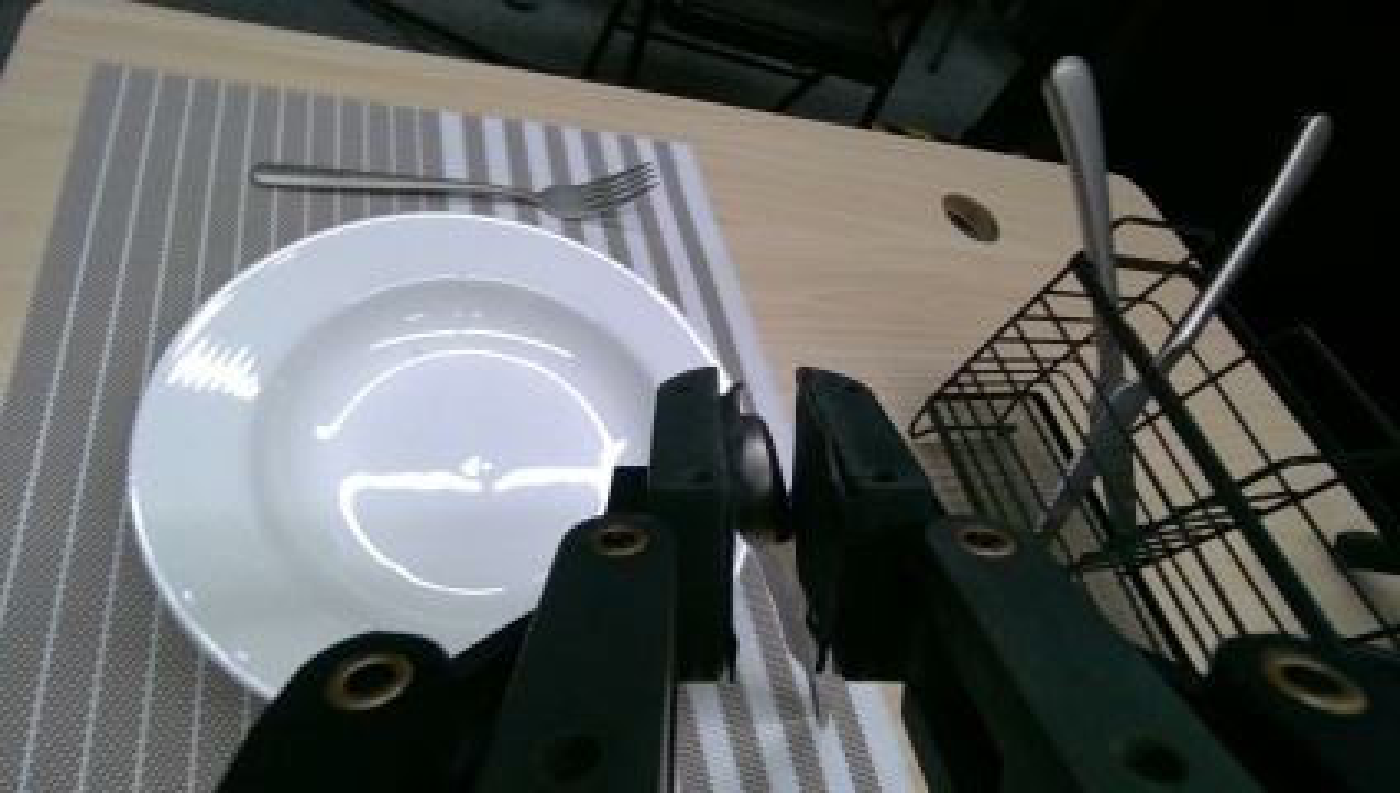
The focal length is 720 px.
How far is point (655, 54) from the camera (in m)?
1.657
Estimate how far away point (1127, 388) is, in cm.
29.9
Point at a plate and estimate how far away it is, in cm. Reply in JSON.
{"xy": [401, 394], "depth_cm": 28.5}
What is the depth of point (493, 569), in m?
0.262
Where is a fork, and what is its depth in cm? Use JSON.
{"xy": [586, 199], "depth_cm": 38.8}
